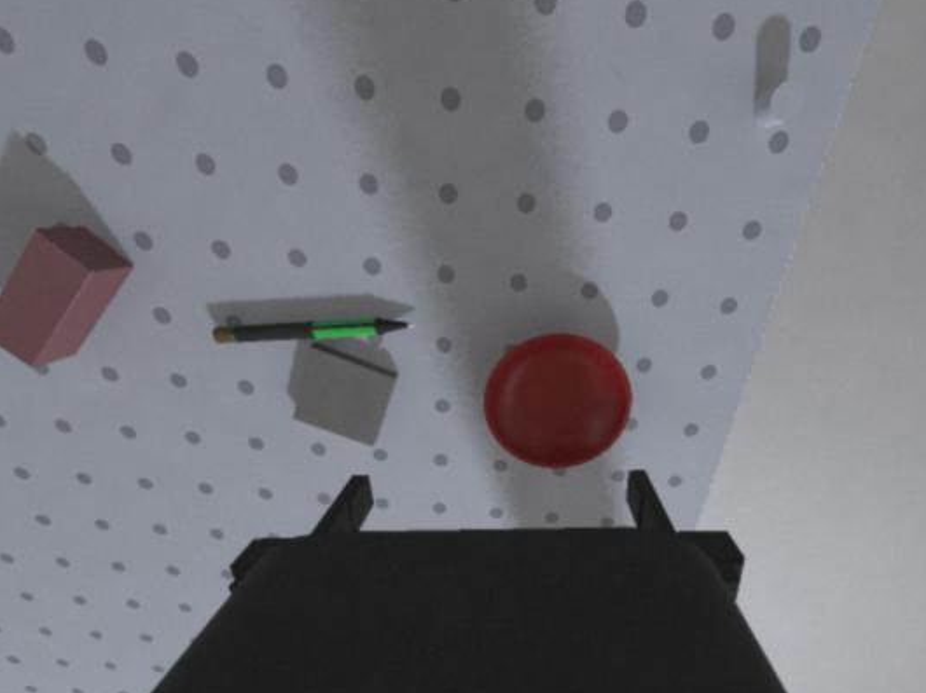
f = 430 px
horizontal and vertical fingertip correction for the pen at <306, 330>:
11.7 centimetres left / 2.4 centimetres up
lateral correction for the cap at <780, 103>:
right
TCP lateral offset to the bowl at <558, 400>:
2.9 centimetres right
